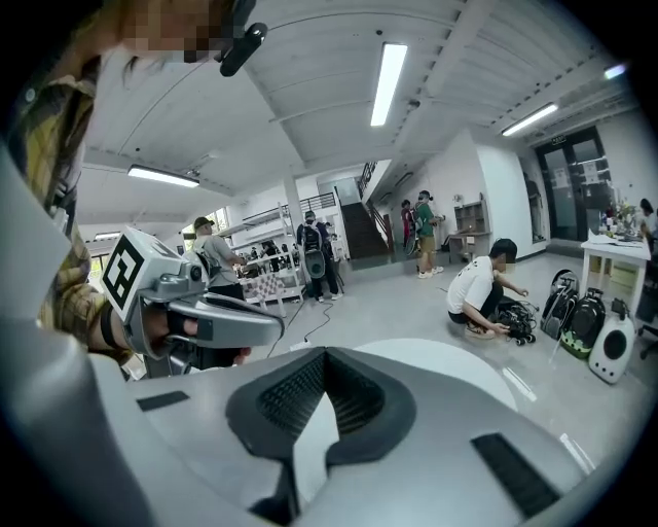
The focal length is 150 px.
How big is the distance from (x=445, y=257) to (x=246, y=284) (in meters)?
4.010

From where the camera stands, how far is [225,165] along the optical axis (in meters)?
2.188

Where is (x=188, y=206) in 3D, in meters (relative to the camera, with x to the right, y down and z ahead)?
(-3.480, -1.571, 2.943)

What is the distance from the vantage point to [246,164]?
240.2cm

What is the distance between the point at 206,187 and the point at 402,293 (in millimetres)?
4141

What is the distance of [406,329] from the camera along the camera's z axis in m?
1.510

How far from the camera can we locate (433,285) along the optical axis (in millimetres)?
2348

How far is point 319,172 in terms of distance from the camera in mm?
3053

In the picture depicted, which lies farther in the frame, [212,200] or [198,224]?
[212,200]

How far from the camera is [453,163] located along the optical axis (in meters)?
2.425

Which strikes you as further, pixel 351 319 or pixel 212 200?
pixel 212 200

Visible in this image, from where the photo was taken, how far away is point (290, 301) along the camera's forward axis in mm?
3210

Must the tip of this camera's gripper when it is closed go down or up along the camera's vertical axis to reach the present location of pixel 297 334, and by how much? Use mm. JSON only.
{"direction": "down", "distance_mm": 762}

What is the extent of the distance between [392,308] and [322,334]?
1.013 meters

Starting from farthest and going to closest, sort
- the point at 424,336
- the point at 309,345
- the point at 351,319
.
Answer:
the point at 351,319, the point at 309,345, the point at 424,336

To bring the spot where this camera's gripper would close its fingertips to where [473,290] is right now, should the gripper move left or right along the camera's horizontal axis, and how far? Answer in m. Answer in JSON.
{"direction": "right", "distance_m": 1.117}

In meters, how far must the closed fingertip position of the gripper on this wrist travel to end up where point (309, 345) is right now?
1.666

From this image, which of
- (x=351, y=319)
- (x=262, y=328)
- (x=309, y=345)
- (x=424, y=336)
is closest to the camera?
(x=262, y=328)

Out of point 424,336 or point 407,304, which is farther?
point 407,304

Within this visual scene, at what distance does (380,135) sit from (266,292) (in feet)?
11.187

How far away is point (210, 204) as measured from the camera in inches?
128.86

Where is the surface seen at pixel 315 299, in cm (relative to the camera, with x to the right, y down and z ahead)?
(-26.7, 58.7, 304.8)

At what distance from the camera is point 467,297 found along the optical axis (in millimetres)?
981

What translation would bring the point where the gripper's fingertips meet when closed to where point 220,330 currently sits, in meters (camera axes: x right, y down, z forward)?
(-0.086, 0.000, 0.007)

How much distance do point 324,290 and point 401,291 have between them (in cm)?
142.4

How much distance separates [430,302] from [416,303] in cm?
18.5

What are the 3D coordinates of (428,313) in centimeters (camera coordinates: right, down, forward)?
(120.3, 53.0, 165.9)
